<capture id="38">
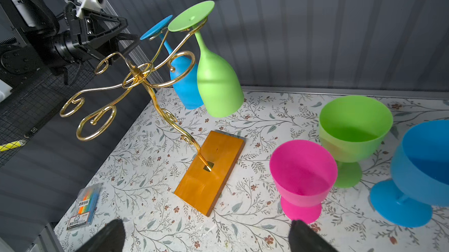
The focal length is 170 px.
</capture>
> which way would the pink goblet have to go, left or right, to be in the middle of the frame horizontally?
left
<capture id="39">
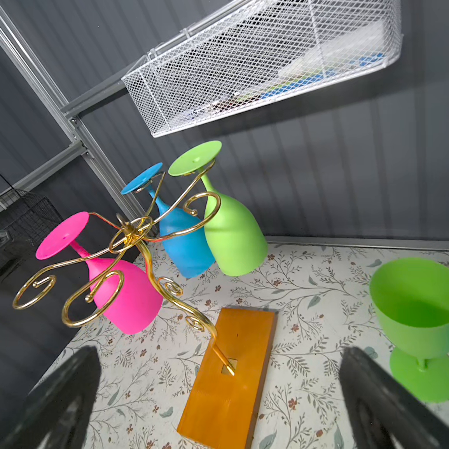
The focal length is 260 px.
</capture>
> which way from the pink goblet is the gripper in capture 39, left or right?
right
